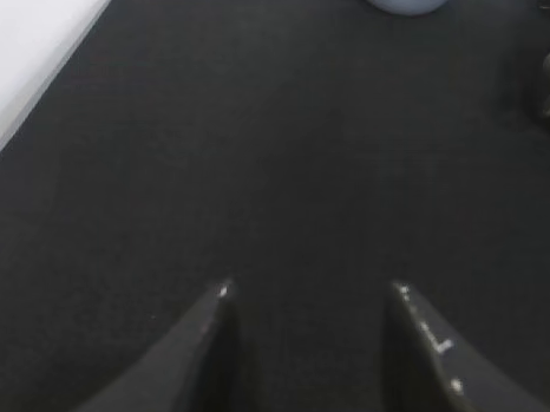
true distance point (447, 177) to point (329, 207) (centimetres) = 8
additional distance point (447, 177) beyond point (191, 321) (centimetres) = 27
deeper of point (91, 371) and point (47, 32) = point (47, 32)
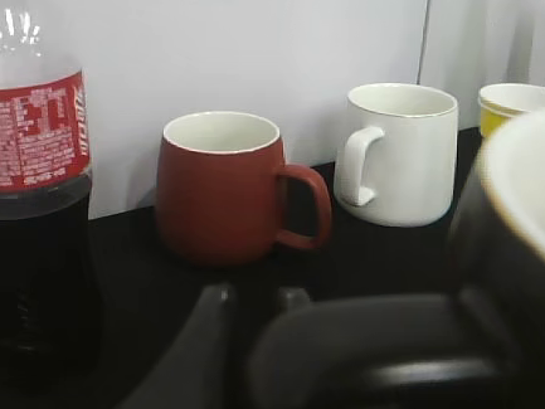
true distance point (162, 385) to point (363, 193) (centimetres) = 38
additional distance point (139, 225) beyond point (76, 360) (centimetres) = 13
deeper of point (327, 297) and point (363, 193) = point (363, 193)
